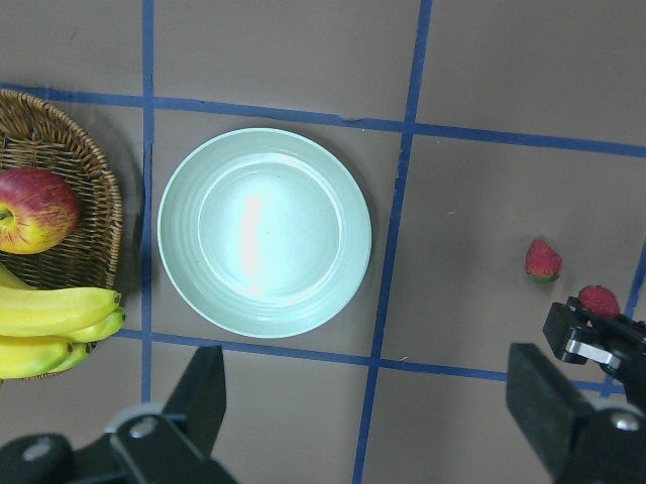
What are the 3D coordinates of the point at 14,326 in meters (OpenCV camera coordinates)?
(-0.255, 0.069, 0.379)

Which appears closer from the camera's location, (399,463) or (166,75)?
(166,75)

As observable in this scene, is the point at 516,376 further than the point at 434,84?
No

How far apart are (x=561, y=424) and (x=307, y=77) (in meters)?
0.369

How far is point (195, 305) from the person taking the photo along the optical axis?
0.452 meters

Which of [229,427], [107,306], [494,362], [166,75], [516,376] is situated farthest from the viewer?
[229,427]

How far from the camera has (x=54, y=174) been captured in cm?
41.8

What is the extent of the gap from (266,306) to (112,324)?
0.139 meters

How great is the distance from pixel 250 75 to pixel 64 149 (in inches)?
7.52

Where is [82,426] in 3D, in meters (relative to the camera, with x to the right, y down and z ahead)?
(-0.278, 0.208, 0.526)

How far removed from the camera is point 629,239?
443 millimetres

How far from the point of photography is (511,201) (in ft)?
1.439

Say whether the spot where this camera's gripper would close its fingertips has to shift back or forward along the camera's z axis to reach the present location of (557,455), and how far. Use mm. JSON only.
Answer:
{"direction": "back", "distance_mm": 49}

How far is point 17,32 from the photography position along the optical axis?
421mm

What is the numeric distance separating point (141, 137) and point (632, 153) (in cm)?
44.7

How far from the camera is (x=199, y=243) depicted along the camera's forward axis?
1.489 feet

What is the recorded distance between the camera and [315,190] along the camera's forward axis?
43.7cm

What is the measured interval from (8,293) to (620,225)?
54.0 cm

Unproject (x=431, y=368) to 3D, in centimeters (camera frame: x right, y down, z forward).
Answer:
(10.4, 13.2, 48.8)

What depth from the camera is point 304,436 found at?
0.516m

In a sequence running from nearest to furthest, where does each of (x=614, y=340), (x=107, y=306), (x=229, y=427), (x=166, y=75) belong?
(x=614, y=340) → (x=107, y=306) → (x=166, y=75) → (x=229, y=427)

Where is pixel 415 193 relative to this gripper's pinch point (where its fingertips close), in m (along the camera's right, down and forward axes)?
(0.067, -0.083, 0.282)

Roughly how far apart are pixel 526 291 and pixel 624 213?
0.114 meters

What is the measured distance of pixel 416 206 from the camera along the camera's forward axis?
1.457 feet

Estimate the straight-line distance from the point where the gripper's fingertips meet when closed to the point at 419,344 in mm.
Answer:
338

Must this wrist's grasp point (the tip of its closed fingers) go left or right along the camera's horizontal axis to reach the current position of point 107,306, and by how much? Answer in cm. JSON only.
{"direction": "left", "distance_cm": 19.7}

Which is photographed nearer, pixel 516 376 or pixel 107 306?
pixel 516 376
